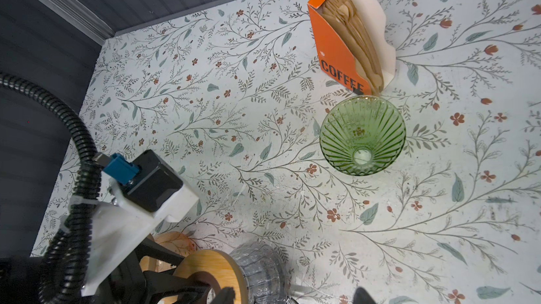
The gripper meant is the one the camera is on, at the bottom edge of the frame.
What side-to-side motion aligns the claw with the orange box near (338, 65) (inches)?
2.8 in right

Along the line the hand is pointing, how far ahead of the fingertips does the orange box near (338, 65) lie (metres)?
0.306 m

